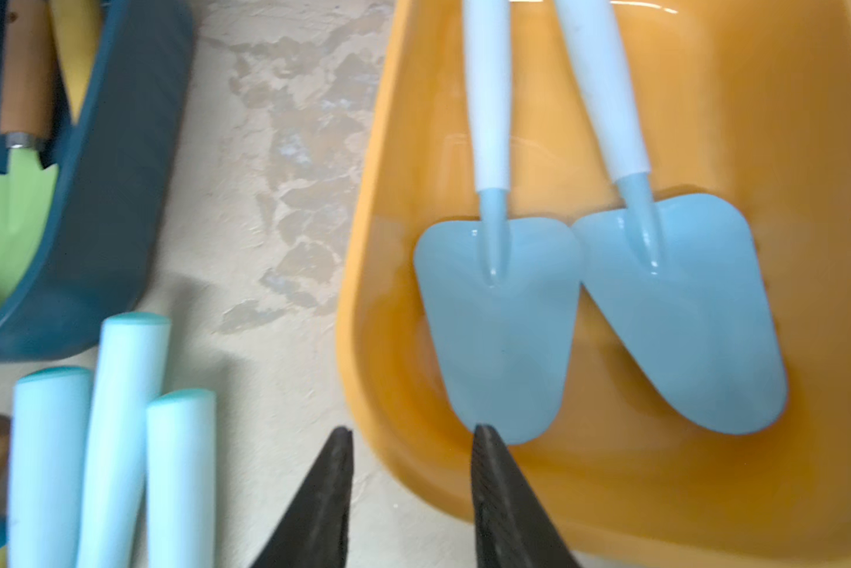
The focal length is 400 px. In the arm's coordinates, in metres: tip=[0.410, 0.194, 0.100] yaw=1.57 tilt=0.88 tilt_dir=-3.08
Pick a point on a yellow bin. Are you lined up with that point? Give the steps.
Yellow bin: pixel (827, 190)
Where the gripper would land if lowered vertically: (418, 453)
Error right in the image ≈ 0.142 m
Error up in the image ≈ 0.077 m
Image right, in the arm's axes = (cos(yaw), sin(yaw)) = (cos(1.57), sin(1.57)) = (0.001, 1.000)
Image up, in the arm's axes = (-sin(yaw), cos(yaw)) = (-1.000, 0.001)
Move = error right * image right + error up * image up = 0.142 * (0.001, 1.000) + 0.077 * (-1.000, 0.001) = (-0.077, 0.142) m
Target = tip + move = (0.410, 0.194) + (-0.077, 0.142) = (0.333, 0.336) m
Distance to move = sqrt((-0.077)^2 + 0.142^2) = 0.162 m
Lined up (within 0.02 m)? 0.162 >= 0.02, so no
